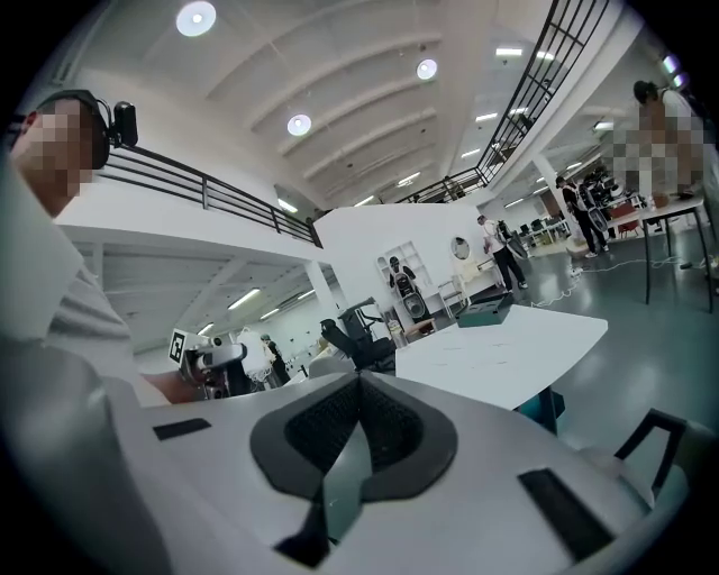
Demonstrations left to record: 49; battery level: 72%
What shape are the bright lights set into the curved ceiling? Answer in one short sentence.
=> They are round.
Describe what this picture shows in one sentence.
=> A fisheye view over a grey gripper shows a large white hall with a curved ceiling, a white table, and several people standing around, some with equipment.
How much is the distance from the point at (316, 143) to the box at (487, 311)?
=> I'd say 643 centimeters.
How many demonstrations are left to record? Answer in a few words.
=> 49 demonstrations
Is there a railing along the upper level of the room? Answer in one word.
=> Yes
